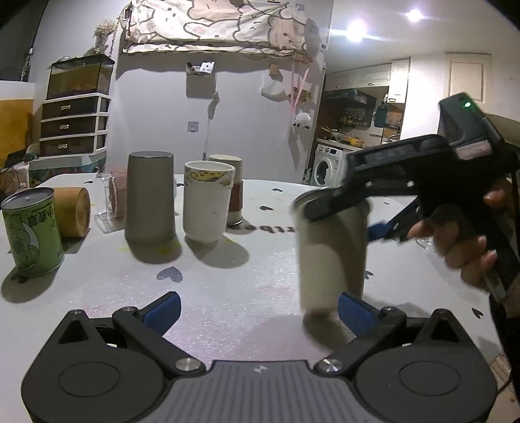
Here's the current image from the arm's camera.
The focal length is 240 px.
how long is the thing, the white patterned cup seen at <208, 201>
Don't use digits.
One hundred thirteen millimetres
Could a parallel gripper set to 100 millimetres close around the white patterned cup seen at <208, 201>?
Yes
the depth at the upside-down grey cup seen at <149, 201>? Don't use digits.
Two hundred eighty-one millimetres
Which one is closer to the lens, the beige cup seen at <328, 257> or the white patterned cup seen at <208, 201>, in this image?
The beige cup
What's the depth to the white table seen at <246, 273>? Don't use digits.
Two hundred seventy-nine millimetres
